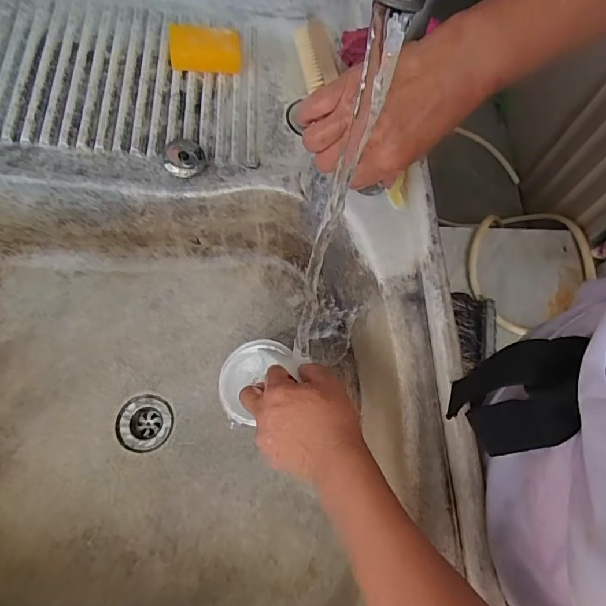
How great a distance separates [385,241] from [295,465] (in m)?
0.219

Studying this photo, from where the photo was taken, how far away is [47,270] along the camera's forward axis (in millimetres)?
585

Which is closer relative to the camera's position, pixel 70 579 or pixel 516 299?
pixel 70 579

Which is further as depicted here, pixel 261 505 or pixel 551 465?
pixel 261 505

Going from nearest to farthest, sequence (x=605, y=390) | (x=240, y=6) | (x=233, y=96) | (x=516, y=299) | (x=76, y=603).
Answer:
(x=605, y=390) → (x=76, y=603) → (x=233, y=96) → (x=240, y=6) → (x=516, y=299)

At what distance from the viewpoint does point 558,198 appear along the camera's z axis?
4.502 feet

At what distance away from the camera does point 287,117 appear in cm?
58.1

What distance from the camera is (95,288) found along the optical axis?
596mm

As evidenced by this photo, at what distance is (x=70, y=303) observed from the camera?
23.16 inches

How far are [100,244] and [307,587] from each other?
0.474m

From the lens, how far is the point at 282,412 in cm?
34.2

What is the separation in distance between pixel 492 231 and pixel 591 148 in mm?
318

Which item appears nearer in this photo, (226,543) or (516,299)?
(226,543)

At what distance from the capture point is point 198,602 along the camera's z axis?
1.494ft

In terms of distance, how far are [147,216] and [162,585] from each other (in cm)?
40.9

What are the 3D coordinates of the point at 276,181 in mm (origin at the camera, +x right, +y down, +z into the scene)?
(-30, -134, 483)

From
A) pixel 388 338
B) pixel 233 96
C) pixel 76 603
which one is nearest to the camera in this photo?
pixel 388 338

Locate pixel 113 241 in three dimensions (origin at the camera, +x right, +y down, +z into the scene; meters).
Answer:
(-0.249, -0.080, 0.576)

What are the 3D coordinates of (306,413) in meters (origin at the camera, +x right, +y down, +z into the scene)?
(0.002, 0.083, 0.331)

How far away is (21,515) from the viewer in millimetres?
495

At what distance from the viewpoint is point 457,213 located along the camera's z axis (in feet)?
5.713

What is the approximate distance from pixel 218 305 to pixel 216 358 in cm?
7.1

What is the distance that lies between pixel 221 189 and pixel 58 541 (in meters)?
0.430
